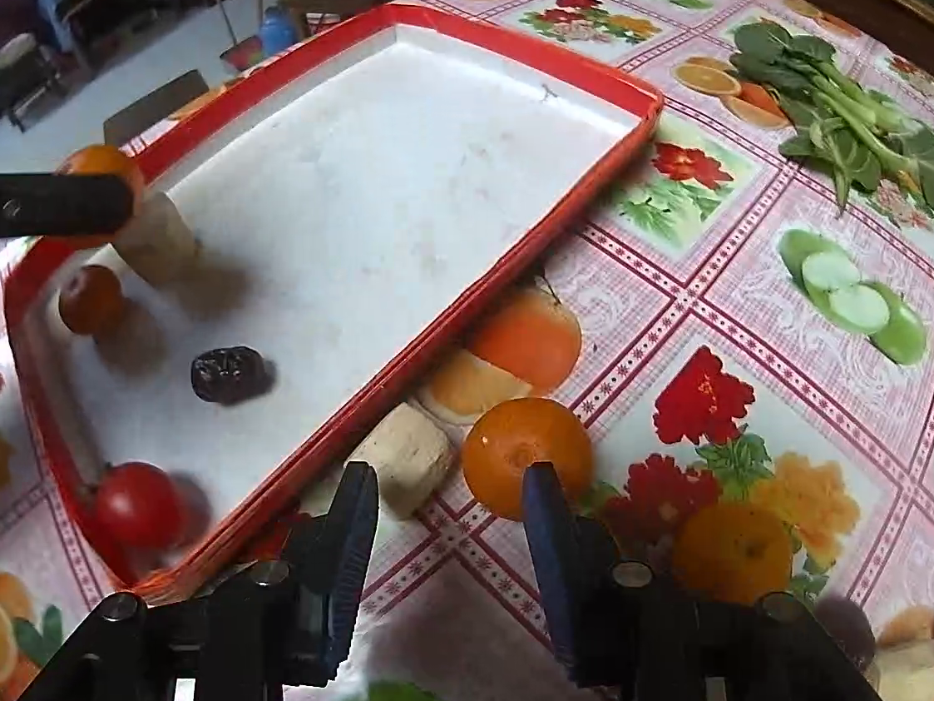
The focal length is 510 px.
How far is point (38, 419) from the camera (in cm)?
15.1
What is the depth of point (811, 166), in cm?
21.7
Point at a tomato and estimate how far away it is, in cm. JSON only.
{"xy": [140, 509], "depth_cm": 13.3}
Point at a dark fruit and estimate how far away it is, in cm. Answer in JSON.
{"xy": [223, 377], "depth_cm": 16.6}
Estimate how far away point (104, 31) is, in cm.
249.2
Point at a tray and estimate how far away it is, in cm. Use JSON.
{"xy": [385, 174], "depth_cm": 23.3}
